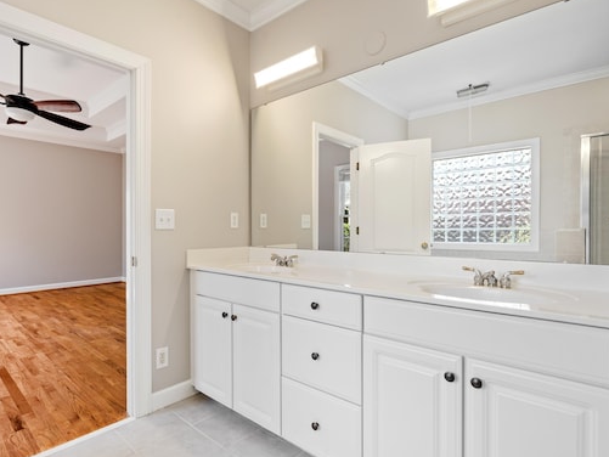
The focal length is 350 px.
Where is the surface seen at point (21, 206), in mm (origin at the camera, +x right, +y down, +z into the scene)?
(-4520, -358, 5383)

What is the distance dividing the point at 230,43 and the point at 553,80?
1954 millimetres

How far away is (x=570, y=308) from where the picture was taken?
3.42 feet

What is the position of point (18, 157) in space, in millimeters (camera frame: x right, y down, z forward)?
(-4514, -1121, 5338)

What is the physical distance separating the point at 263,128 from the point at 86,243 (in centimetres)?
520

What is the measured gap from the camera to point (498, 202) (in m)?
1.58

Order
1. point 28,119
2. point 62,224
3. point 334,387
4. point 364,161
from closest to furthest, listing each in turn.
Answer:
1. point 334,387
2. point 364,161
3. point 28,119
4. point 62,224

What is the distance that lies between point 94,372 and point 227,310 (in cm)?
144

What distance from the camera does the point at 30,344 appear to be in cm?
307

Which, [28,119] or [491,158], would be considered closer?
[491,158]

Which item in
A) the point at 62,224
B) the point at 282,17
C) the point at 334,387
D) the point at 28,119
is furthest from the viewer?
the point at 62,224

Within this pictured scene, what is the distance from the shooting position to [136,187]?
6.27 feet

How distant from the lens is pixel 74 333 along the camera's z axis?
3.40 metres

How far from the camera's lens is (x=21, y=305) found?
4.58 metres

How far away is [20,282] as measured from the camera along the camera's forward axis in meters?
5.40

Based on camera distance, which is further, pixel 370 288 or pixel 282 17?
pixel 282 17

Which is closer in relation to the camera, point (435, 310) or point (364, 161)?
point (435, 310)

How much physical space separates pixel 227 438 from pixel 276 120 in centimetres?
196

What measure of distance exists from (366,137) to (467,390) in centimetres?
135

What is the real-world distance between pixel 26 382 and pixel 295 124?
2.56 metres

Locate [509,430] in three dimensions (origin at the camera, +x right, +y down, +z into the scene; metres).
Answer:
(0.60, 0.59, 1.04)

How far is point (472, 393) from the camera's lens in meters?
1.10

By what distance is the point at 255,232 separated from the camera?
256 centimetres
